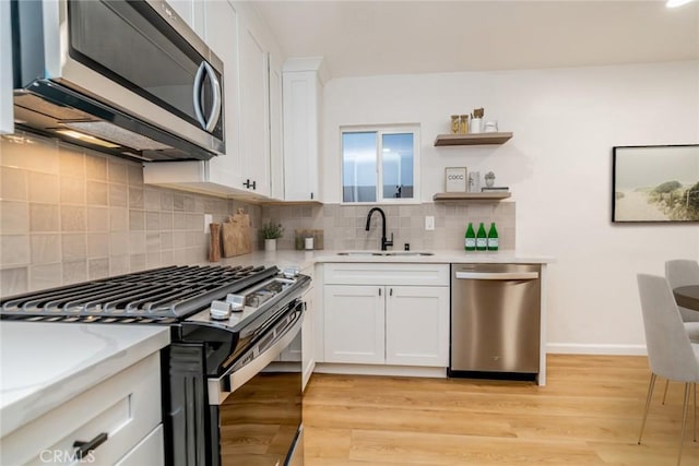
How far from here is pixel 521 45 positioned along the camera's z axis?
8.23 ft

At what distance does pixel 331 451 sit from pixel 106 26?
1.89m

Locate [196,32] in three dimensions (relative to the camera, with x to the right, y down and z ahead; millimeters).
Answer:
(-651, -852, 1429)

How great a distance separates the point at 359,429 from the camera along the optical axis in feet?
6.08

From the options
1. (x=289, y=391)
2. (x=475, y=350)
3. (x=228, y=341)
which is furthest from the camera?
(x=475, y=350)

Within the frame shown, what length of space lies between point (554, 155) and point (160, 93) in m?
3.02

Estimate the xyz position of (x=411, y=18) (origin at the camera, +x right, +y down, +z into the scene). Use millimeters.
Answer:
(396, -1381, 2162)

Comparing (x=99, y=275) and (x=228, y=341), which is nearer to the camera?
(x=228, y=341)

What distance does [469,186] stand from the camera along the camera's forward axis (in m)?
2.93

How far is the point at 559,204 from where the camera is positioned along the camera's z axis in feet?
9.62

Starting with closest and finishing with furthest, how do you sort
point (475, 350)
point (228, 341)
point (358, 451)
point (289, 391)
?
point (228, 341) → point (289, 391) → point (358, 451) → point (475, 350)

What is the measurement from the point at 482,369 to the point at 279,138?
2.27 metres

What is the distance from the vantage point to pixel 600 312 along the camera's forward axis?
2.92m

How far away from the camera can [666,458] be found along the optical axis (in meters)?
1.60

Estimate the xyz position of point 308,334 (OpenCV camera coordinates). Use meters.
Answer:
(-0.28, 0.69, 2.30)

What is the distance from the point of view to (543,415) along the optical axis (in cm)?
198

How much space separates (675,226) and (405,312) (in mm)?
2459

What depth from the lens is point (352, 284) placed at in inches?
97.6

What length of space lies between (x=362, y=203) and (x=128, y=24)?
7.55 feet

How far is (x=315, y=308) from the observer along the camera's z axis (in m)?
2.46

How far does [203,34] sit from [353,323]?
77.2 inches

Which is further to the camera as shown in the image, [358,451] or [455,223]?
[455,223]

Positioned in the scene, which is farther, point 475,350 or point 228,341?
point 475,350
